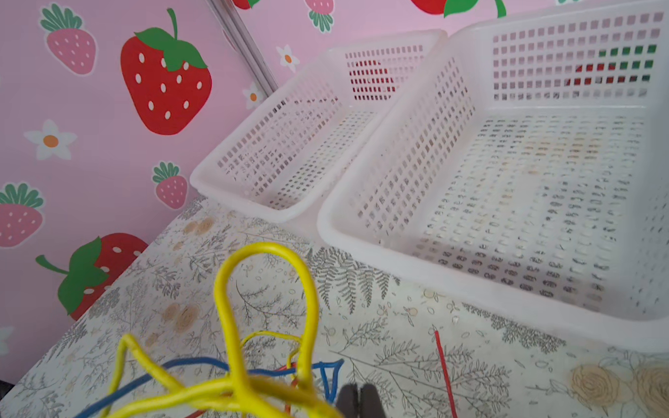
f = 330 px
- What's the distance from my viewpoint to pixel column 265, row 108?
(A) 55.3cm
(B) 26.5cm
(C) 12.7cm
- A
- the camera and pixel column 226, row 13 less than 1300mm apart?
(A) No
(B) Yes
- B
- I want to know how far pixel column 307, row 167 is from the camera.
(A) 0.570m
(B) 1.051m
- A
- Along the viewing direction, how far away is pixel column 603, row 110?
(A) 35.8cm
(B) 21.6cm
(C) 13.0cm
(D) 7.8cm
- A
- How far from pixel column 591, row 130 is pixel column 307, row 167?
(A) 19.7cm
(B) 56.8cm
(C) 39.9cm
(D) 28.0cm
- C
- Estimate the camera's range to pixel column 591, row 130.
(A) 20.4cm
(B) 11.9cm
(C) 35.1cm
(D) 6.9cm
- C
